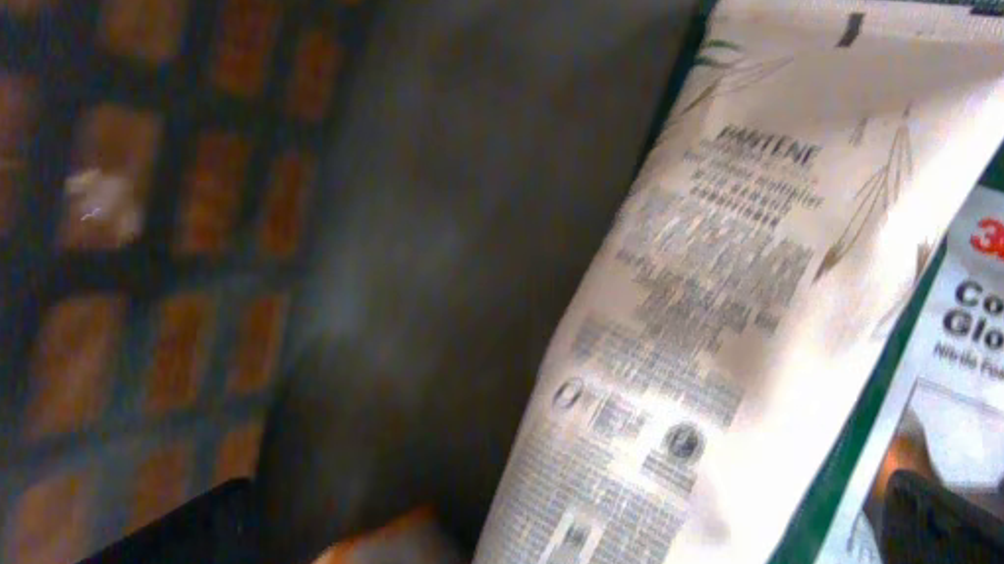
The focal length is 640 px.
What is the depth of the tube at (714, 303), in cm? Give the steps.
Physical size: about 5.9 cm
Edges: (607, 240), (859, 389)
Apparent size = sqrt((859 - 607)^2 + (389 - 240)^2) = 293 px
Distance = focal length * physical size / apparent size = 640 * 5.9 / 293 = 12.9 cm
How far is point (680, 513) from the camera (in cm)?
12.2
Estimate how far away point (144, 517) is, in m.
0.14
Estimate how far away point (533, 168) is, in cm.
16.9
